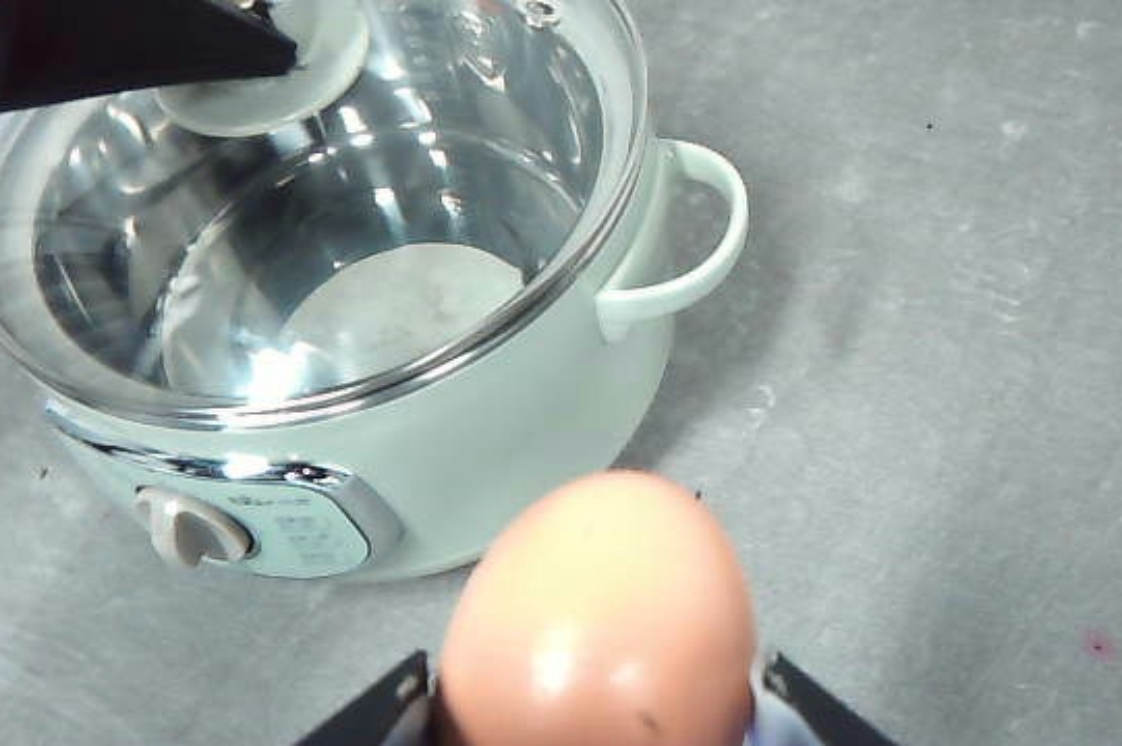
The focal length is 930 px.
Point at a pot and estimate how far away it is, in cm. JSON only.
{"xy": [330, 332], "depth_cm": 41.4}
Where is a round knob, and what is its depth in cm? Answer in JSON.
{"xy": [187, 529], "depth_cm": 30.7}
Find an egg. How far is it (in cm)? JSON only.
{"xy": [592, 715], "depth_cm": 10.6}
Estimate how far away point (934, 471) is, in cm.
38.7
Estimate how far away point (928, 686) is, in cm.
34.7
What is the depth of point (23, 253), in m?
0.333
